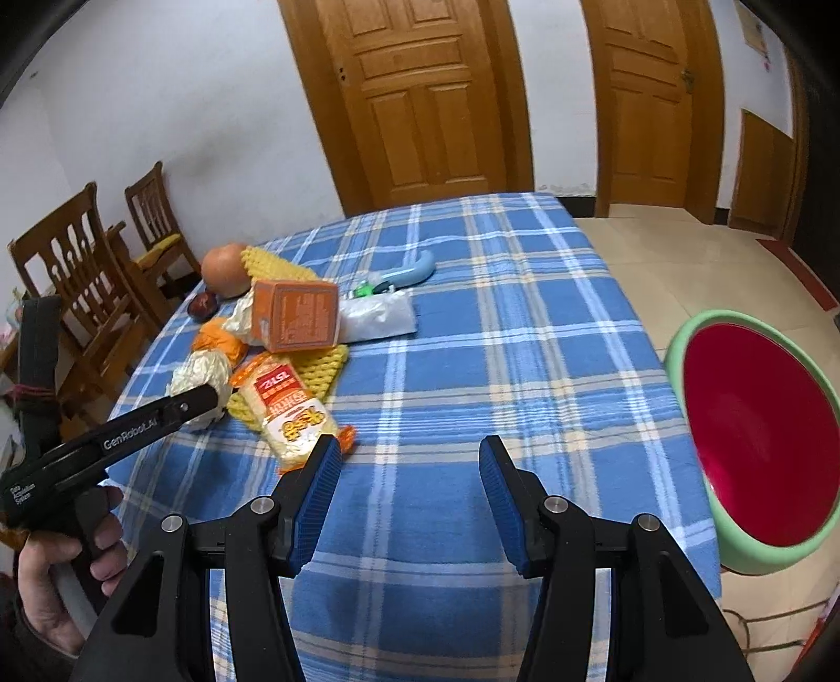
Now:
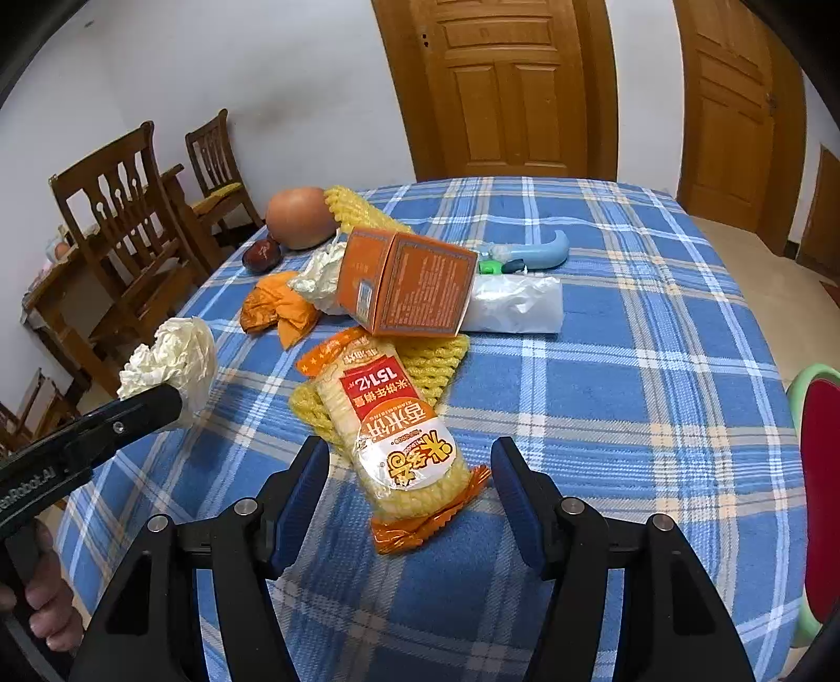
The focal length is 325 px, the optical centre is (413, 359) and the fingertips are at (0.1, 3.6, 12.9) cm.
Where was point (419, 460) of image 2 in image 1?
[302, 424]
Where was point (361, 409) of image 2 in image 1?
[267, 399]
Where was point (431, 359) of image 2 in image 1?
[319, 365]
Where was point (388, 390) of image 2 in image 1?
[283, 385]
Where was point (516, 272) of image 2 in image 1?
[382, 292]
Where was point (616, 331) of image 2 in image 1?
[467, 321]
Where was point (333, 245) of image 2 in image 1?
[250, 293]
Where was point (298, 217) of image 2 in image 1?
[226, 271]
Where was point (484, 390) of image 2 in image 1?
[359, 381]
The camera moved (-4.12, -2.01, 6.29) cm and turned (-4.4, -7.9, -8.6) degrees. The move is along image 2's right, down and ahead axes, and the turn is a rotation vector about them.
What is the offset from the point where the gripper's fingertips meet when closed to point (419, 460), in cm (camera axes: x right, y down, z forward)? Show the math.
Same point in image 1: (302, 424)
Lens distortion: small
Without the rotation = (302, 424) rotated by (4.4, 7.9, 8.6) degrees = (345, 383)
Parallax in y = 383 - 460 = -77 px
Pixels from centre = 383 - 359 = 24 px
Depth = (focal length × move down - pixels from centre × move ahead) / parallax = (325 × (-2.01) - 24 × 6.29) / (-77) = (-653.25 - 150.96) / (-77) = -804.21 / (-77) = 10.4 cm
Right of the camera ≈ 0.2 cm
Down from the camera ≈ 3.4 cm
Offset = (right, down, depth) - fingertips = (0.2, 3.4, 10.4) - (0.1, 3.6, 12.9) = (0.1, -0.2, -2.5) cm
Is that point where the fingertips would close? yes
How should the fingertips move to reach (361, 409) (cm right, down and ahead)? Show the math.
Same point in image 1: (267, 399)
Lens distortion: small
Without the rotation = (267, 399) rotated by (4.4, 7.9, 8.6) degrees = (316, 355)
Parallax in y = 355 - 409 = -54 px
Pixels from centre = 355 - 359 = -4 px
Depth = (focal length × move down - pixels from centre × move ahead) / parallax = (325 × (-2.01) - (-4) × 6.29) / (-54) = (-653.25 - (-25.16)) / (-54) = -628.09 / (-54) = 11.6 cm
Right of the camera = (x - centre x) × depth / focal length = (361 - 413) × 11.6 / 325 = -1.9 cm
Down from the camera = (y - centre y) × depth / focal length = (409 - 359) × 11.6 / 325 = 1.8 cm
Offset = (right, down, depth) - fingertips = (-1.9, 1.8, 11.6) - (0.1, 3.6, 12.9) = (-2.0, -1.8, -1.3) cm
Is that point where the fingertips would close? no
